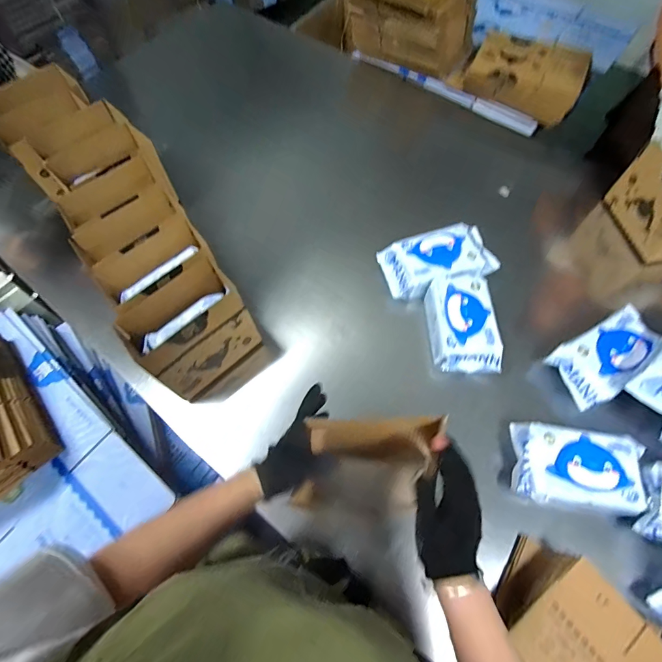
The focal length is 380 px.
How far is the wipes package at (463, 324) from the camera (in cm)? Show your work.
Edge pixels: (464, 274), (464, 374)
Actual size ≈ 18.7 cm
Size in pixels = 374 - 274 = 100 px
Distance = focal length × actual size / size in pixels = 380 × 18.7 / 100 = 71.1 cm
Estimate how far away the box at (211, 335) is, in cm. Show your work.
Edge pixels: (156, 290), (235, 391)
Actual size ≈ 23.7 cm
Size in pixels = √((235 - 156)² + (391 - 290)²) = 128 px
Distance = focal length × actual size / size in pixels = 380 × 23.7 / 128 = 70.4 cm
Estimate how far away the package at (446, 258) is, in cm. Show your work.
Edge pixels: (384, 277), (483, 244)
Actual size ≈ 21.6 cm
Size in pixels = √((483 - 384)² + (277 - 244)²) = 104 px
Distance = focal length × actual size / size in pixels = 380 × 21.6 / 104 = 78.9 cm
